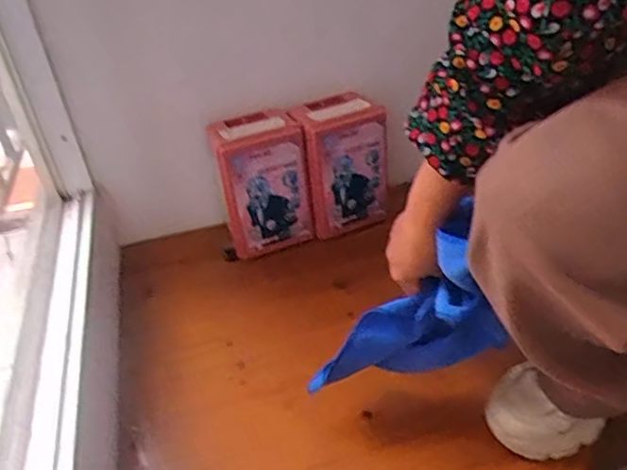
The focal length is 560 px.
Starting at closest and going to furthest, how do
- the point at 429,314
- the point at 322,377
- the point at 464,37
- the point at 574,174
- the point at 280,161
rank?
the point at 574,174, the point at 464,37, the point at 429,314, the point at 322,377, the point at 280,161

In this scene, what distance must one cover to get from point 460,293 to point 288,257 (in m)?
0.486

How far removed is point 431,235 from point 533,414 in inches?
10.19

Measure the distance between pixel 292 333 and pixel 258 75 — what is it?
37.2 cm

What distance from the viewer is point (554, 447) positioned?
0.613 metres

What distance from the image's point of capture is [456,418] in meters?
0.680

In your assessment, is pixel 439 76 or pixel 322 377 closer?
pixel 439 76

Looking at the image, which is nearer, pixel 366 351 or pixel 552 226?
pixel 552 226

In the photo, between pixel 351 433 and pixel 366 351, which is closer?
pixel 366 351

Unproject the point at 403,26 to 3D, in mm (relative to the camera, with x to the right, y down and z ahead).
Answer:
(131, -304, 817)

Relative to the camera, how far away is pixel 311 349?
2.591 feet

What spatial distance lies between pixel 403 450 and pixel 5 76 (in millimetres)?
816

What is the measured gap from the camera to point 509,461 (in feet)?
2.056

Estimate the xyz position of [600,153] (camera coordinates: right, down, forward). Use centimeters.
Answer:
(15.7, -4.5, 30.7)

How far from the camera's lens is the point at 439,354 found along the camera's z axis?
23.90 inches

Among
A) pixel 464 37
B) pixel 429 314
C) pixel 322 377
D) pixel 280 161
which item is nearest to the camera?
pixel 464 37

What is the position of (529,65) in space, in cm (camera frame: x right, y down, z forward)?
(13.6, -10.7, 35.4)

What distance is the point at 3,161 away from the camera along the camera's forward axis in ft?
3.972

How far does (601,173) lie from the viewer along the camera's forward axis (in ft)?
1.004

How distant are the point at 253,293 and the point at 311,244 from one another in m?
0.138

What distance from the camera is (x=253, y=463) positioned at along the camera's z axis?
2.145ft

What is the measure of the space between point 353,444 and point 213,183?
20.89 inches

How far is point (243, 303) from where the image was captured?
0.883m
